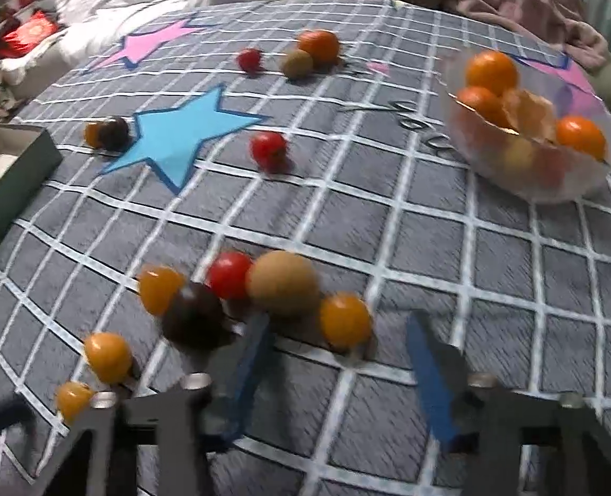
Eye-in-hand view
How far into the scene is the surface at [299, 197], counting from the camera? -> Approx. 16.8 cm
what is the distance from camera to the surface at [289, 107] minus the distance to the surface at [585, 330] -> Approx. 11.2 cm
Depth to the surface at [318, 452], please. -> Approx. 10.0 cm
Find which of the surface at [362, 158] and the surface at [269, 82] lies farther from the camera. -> The surface at [269, 82]
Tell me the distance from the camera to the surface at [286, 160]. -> Approx. 18.6 cm
